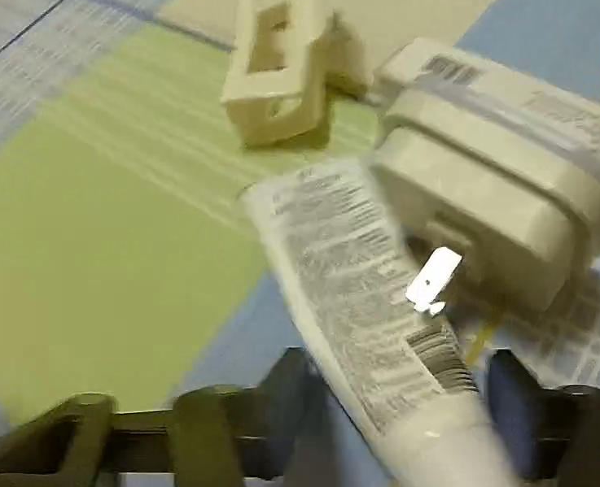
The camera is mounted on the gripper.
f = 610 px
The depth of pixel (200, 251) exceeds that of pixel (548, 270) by 6.5 centimeters.
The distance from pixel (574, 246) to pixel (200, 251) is 12.1 centimeters.
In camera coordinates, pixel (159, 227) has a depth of 21.3 centimeters.
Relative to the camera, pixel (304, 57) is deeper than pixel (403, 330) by 7.3 centimeters.
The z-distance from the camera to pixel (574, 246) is 13.7 centimeters.
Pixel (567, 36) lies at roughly 24.1 centimeters from the camera.
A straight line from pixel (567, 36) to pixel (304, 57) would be 12.2 centimeters long.
